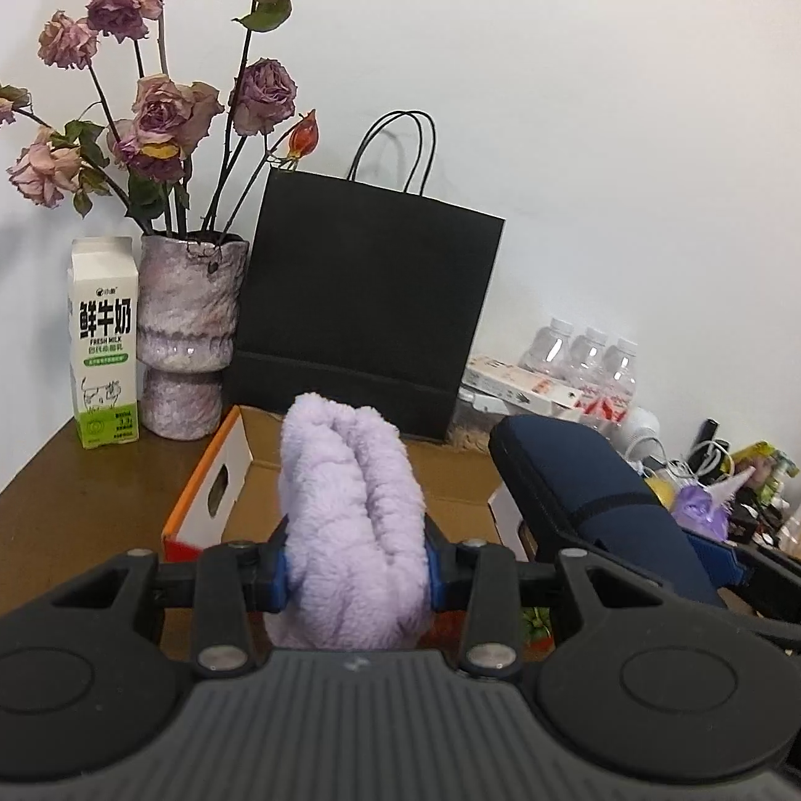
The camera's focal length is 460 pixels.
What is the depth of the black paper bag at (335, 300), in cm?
49.3
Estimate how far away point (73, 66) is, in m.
0.294
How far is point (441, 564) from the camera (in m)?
0.105
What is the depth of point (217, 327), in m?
0.484
